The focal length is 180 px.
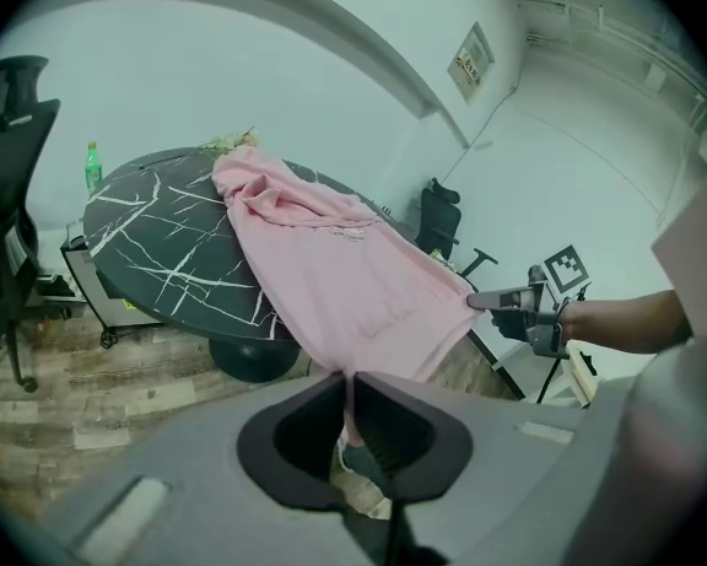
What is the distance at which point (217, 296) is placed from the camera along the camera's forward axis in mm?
145

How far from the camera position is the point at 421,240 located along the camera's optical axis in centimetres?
148.0

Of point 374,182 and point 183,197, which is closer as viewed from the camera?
point 183,197

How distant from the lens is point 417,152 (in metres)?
1.266

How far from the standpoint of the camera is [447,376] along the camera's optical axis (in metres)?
1.238

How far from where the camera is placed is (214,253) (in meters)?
0.176

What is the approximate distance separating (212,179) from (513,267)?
2.032 m

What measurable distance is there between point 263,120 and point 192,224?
88.6 centimetres

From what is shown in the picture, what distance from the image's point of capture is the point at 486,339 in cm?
162.7

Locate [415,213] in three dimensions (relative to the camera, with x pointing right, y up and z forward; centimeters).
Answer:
(62.1, 69.6, 174.5)

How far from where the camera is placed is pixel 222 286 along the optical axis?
15.5 centimetres

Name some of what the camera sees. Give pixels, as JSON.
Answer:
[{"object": "pink cloth", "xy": [330, 269]}, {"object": "green bottle", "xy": [91, 168]}]

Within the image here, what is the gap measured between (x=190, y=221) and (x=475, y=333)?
2196mm

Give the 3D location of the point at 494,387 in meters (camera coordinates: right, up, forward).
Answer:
(1.298, -0.957, 1.354)

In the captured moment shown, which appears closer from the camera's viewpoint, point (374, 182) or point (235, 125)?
point (235, 125)

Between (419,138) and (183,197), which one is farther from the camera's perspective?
(419,138)

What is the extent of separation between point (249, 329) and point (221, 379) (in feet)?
2.435

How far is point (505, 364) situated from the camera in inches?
57.73
